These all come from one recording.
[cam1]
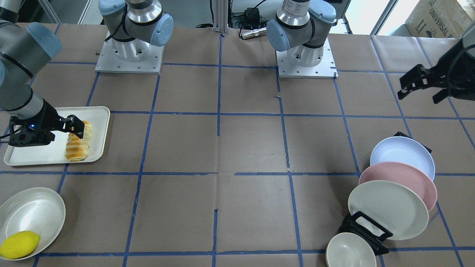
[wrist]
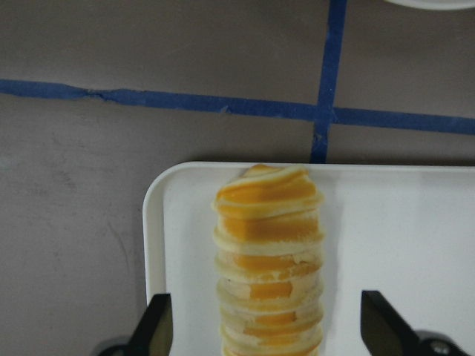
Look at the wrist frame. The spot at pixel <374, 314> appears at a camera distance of 0.131 m.
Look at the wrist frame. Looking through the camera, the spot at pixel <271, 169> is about 0.202 m away.
